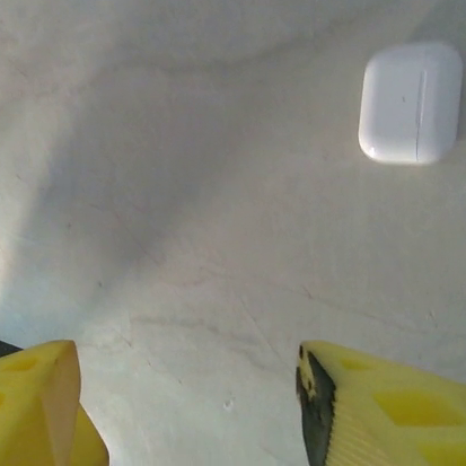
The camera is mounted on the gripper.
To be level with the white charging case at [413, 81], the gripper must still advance 15 cm.
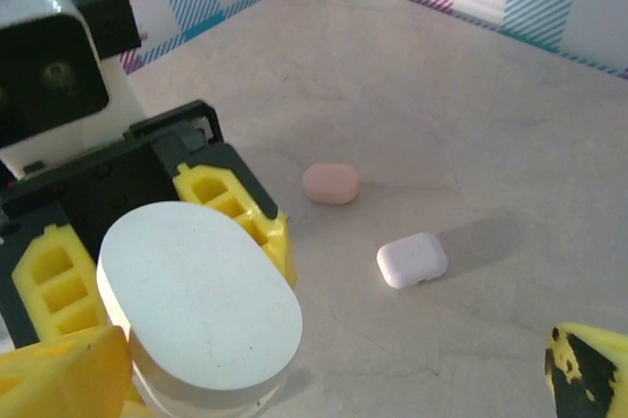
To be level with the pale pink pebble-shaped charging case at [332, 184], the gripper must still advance 34 cm.
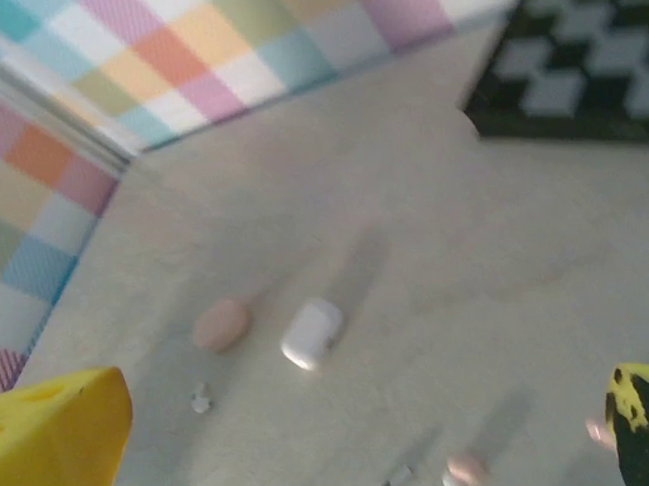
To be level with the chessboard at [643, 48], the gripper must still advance 32 cm.
